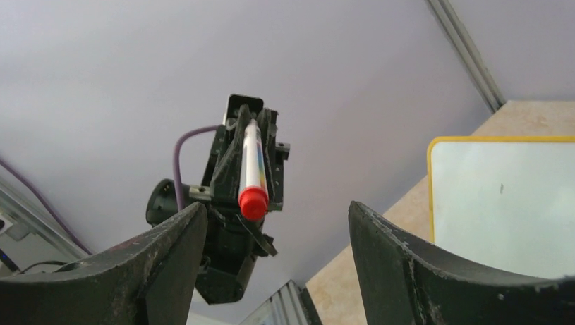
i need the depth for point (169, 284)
100 mm.
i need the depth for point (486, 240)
346 mm.
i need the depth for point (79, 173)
675 mm.
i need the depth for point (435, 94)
791 mm.
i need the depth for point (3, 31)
597 mm.
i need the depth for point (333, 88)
739 mm.
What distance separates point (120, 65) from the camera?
646 mm.
